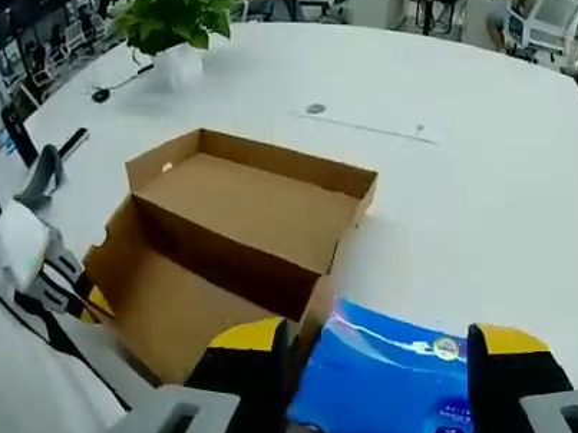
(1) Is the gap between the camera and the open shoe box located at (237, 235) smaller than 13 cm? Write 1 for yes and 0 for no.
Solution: 0
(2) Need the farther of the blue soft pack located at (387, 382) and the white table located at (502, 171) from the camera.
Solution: white table
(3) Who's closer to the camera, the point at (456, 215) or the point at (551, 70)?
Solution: point at (456, 215)
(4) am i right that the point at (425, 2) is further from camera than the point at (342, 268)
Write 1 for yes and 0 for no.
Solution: 1
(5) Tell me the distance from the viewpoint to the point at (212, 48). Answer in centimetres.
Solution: 97.2
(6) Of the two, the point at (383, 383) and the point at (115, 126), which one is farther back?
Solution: point at (115, 126)
